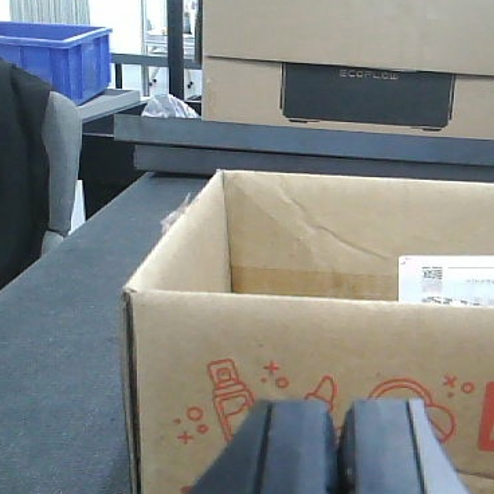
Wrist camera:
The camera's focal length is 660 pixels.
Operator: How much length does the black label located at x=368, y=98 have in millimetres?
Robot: around 240 millimetres
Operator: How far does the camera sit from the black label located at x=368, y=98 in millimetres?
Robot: 940 millimetres from the camera.
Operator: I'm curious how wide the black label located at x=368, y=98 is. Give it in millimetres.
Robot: Best guess: 75 millimetres.
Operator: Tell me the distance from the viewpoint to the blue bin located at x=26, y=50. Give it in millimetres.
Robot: Estimated at 1310 millimetres.
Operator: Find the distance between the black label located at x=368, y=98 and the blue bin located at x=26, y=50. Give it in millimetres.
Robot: I'd say 764 millimetres.
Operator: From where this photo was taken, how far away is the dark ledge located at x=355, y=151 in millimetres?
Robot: Around 935 millimetres.
